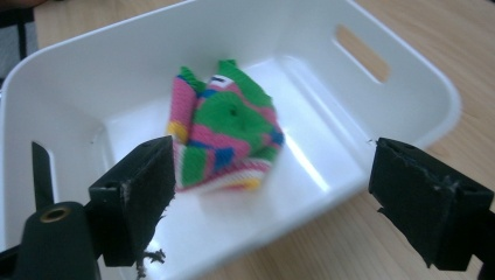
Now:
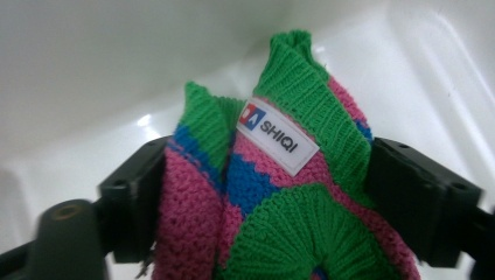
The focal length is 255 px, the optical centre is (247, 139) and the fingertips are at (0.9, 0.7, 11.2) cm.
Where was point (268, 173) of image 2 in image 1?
[216, 89]
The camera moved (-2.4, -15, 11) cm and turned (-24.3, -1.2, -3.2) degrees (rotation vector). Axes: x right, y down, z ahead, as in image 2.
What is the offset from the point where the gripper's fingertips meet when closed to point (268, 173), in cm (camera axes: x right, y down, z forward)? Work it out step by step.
Match in image 1: (216, 89)
Lens distortion: small
Corrected for the turn = (216, 89) rotated by (24.3, 1.2, 3.2) degrees = (223, -44)
Disparity in y = -44 - 173 = -217 px
Pixels from centre = -44 - 139 = -183 px
Depth = (focal length × move down - pixels from centre × move ahead) / disparity = (255 × (-15) - (-183) × 11) / (-217) = (-3825 - (-2013)) / (-217) = -1812 / (-217) = 8.4 cm
Right of the camera = (x - centre x) × depth / focal length = (268 - 247) × 8.4 / 255 = 0.7 cm
Down from the camera = (y - centre y) × depth / focal length = (173 - 139) × 8.4 / 255 = 1.1 cm
Offset = (right, down, depth) - fingertips = (0.7, 1.1, 8.4) - (0.9, 0.7, 11.2) = (-0.2, 0.4, -2.8) cm
If I closed now, would that point be between the fingertips? maybe
